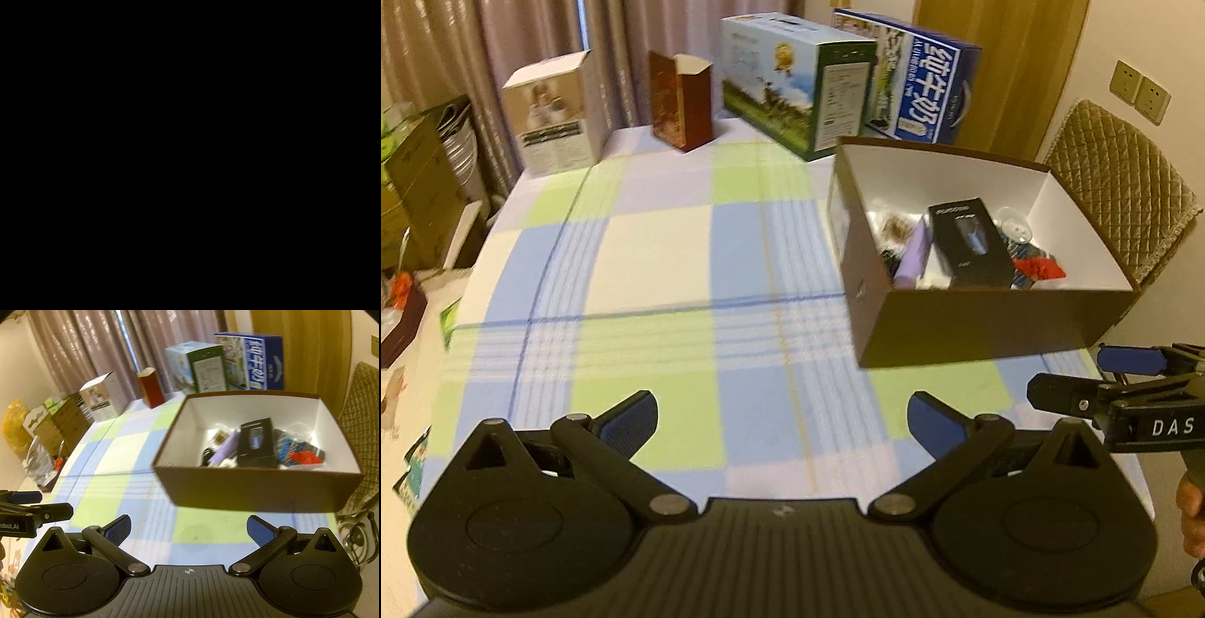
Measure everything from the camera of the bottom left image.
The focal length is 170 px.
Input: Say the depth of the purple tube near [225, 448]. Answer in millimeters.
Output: The camera is 389 millimeters from the purple tube near [225, 448].
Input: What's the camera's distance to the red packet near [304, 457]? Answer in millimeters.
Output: It's 297 millimeters away.
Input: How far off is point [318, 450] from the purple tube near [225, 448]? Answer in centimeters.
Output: Just about 22.5 centimeters.
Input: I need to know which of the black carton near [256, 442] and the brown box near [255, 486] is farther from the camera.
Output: The black carton sits farther back.
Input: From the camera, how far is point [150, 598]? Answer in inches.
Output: It's about 1.7 inches away.
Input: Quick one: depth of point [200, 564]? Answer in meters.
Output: Around 0.269 meters.
